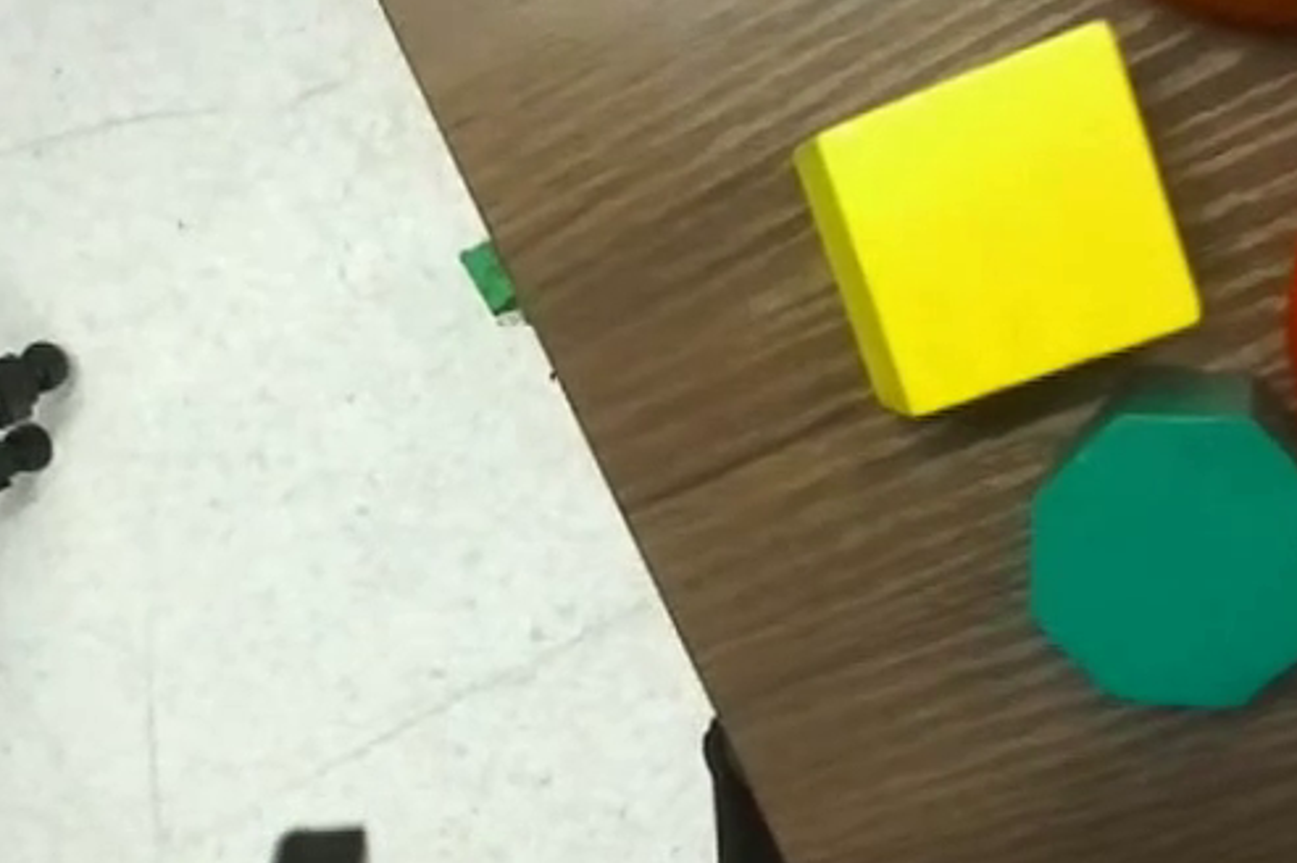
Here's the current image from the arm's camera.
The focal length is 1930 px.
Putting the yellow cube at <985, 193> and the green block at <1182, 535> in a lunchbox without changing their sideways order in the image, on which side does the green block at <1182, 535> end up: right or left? right
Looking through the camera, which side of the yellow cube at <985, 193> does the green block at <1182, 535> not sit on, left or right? left
